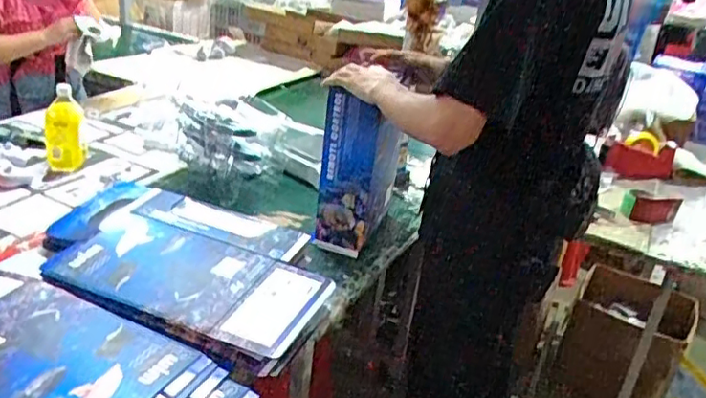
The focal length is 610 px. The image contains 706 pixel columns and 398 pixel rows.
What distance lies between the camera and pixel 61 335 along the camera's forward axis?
3.034 ft

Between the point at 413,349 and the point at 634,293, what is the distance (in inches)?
32.34

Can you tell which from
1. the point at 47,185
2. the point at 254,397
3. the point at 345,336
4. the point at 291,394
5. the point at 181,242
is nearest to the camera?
the point at 254,397

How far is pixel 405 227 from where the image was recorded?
1426mm

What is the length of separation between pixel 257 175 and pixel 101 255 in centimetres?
47.1

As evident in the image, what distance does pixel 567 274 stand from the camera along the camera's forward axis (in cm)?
234.7

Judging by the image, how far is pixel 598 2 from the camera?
75.3 centimetres

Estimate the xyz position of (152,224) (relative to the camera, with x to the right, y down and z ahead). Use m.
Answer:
(-0.397, 0.050, 1.210)

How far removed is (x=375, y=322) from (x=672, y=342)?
2.956 feet

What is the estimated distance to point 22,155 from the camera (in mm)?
1530

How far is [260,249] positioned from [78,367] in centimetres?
39.7

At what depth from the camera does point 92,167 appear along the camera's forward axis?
1.592 m

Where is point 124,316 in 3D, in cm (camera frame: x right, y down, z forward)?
(-37.3, 19.2, 99.8)

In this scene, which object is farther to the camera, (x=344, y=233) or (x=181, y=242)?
(x=344, y=233)

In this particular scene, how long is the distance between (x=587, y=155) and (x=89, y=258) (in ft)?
3.296

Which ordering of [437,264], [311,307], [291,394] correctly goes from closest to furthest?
[311,307]
[291,394]
[437,264]

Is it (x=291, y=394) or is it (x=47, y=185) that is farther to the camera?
(x=47, y=185)

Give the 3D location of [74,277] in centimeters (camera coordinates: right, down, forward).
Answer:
(-48.6, 13.8, 106.4)

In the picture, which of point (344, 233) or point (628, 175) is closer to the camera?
point (344, 233)

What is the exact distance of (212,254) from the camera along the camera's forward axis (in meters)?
1.138

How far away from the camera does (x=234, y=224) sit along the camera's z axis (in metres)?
1.271

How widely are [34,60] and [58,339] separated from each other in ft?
4.149

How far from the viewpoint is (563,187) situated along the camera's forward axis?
1.352 m
